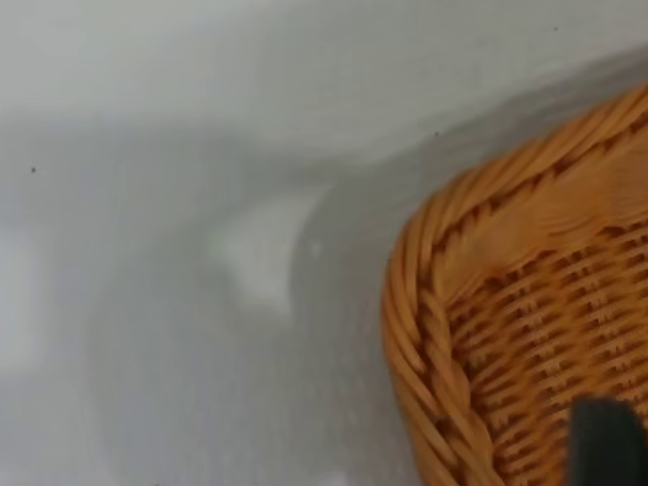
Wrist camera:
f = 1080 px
<question>Estimate the real-world distance between the point at column 338, row 352 and the point at column 577, row 47.</question>
<answer>~132mm</answer>
<question>Estimate the real-world distance between the point at column 148, row 217 and the point at column 64, row 275.</question>
<answer>~29mm</answer>
<question>Estimate the real-world distance between the point at column 107, row 446 and the point at column 322, row 348.</question>
<answer>~70mm</answer>
<question>Tell me the distance from the viewpoint to the point at column 107, row 446.</question>
<answer>~333mm</answer>
